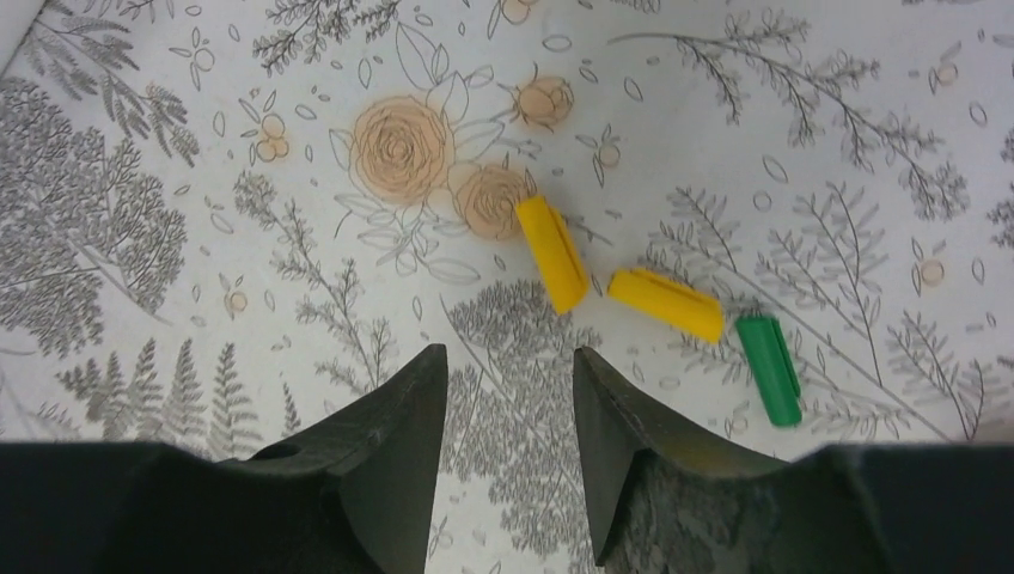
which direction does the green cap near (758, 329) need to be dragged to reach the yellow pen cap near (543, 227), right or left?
Left
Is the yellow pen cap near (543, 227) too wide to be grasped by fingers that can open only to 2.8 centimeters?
Nope
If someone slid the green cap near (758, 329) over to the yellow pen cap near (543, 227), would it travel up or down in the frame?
Up
